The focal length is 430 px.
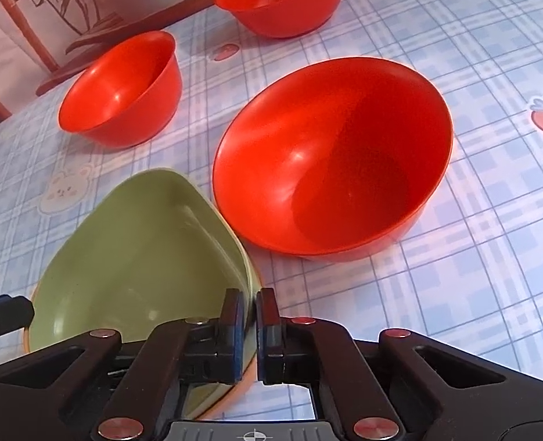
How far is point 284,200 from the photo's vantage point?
0.25 m

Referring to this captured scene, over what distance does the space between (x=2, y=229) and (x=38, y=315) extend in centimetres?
23.5

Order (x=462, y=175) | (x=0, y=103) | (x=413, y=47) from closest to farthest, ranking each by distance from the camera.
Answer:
(x=462, y=175) < (x=413, y=47) < (x=0, y=103)

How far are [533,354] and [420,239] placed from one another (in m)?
0.08

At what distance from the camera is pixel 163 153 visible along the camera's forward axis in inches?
12.87

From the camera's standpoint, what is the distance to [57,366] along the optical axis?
0.08 m

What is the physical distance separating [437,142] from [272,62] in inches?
7.41

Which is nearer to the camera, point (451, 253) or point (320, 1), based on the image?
point (451, 253)

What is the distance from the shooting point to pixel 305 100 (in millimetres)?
241

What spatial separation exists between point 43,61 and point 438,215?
623 mm

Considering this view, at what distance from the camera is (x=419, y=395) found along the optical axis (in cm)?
7.0

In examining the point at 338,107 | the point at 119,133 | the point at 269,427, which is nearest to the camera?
the point at 269,427

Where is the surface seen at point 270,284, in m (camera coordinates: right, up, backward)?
(-0.001, -0.034, -0.231)

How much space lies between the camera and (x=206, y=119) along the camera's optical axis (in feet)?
1.08

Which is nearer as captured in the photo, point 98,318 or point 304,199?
point 98,318

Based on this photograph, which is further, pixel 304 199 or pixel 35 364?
pixel 304 199

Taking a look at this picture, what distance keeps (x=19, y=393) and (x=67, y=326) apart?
14.9 cm

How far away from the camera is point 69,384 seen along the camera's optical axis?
6.7cm

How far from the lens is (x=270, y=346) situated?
0.10m

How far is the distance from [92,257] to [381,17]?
0.904ft

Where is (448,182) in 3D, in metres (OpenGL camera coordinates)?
(0.095, 0.019, -0.219)

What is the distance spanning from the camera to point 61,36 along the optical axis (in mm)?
551

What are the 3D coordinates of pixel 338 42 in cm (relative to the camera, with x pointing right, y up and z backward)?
(5.4, 13.7, -31.6)
